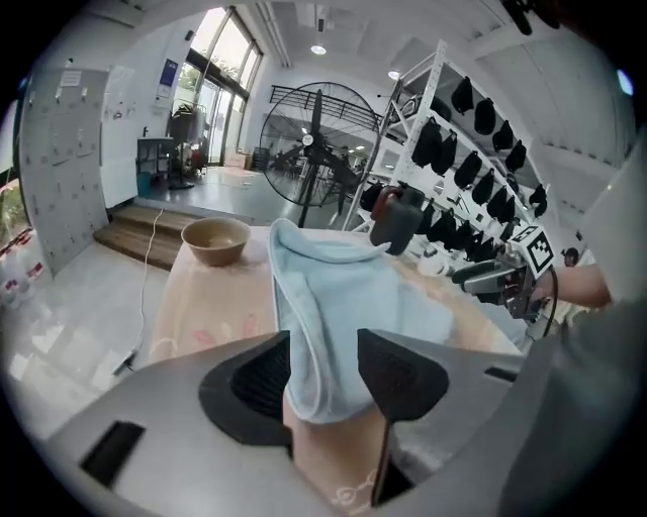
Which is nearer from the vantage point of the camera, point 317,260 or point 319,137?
point 317,260

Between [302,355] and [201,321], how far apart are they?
0.129m

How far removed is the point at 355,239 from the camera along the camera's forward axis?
49.4 cm

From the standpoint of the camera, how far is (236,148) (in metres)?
3.912

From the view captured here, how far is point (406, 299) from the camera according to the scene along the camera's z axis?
28.7 centimetres

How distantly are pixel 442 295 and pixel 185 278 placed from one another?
578 millimetres

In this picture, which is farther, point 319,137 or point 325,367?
point 319,137

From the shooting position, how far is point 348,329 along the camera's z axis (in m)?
0.194

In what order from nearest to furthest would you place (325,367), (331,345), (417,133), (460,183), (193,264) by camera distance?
(325,367) → (331,345) → (193,264) → (417,133) → (460,183)

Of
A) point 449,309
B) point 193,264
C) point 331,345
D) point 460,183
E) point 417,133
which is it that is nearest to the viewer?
point 331,345

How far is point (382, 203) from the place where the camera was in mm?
405

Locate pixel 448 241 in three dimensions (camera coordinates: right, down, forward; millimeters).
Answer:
(930, -106, 965)

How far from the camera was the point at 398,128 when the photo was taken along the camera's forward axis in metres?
0.921

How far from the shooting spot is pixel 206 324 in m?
0.147

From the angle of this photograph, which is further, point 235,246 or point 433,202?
point 433,202

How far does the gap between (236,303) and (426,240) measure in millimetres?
1192

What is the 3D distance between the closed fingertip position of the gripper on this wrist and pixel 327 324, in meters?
0.091

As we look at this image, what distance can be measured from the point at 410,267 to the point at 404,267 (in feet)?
0.108

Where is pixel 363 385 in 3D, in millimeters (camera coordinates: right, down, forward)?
(43, 143, 136)

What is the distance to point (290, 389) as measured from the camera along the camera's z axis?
11.8 cm

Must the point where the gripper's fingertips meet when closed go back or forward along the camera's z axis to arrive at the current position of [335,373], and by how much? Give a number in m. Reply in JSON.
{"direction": "forward", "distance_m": 0.031}

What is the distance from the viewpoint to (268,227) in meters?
0.398

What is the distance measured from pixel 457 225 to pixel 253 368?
4.382 feet

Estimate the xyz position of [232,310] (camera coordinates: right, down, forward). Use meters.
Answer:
(-0.121, 0.072, 0.176)

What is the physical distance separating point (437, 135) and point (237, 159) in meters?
5.458

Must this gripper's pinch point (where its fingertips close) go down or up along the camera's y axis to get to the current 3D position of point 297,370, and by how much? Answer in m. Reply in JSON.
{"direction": "down", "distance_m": 0.065}

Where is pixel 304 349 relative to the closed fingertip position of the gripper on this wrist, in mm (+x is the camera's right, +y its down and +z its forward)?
(-30, 52, 44)
